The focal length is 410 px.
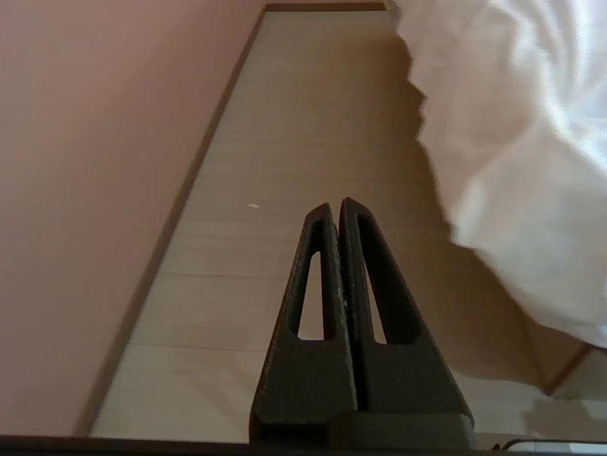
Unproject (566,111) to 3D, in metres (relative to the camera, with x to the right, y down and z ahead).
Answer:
(0.241, -0.107, 0.379)

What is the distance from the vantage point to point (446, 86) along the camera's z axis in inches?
24.09

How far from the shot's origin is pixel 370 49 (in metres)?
1.975

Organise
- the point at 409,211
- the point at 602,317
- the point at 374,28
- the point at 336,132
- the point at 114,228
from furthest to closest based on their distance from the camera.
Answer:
the point at 374,28, the point at 336,132, the point at 409,211, the point at 114,228, the point at 602,317

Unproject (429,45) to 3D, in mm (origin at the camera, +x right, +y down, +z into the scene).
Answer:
(240, -348, 789)

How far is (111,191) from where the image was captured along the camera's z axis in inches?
33.12

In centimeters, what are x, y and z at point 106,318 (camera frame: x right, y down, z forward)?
(-40.5, 18.5, 83.7)

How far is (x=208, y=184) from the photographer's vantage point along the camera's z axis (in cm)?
128.1

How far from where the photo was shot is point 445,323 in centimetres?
91.1

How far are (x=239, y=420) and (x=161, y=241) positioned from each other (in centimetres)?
50.7

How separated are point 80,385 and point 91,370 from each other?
0.035 m

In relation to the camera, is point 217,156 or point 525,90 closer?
point 525,90

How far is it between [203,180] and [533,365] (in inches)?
39.61

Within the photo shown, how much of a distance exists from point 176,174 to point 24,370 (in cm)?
67.2

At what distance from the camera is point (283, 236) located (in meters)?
1.119

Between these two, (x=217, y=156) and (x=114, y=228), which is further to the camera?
(x=217, y=156)

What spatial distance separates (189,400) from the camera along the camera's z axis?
2.672 ft

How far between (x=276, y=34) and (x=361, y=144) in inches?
41.37

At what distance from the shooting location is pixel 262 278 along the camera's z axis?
101.8 centimetres

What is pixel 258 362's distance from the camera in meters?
0.853

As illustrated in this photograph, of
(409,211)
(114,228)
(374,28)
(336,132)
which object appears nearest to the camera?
(114,228)

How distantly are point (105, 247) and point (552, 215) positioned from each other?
775mm

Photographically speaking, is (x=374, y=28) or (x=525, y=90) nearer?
(x=525, y=90)
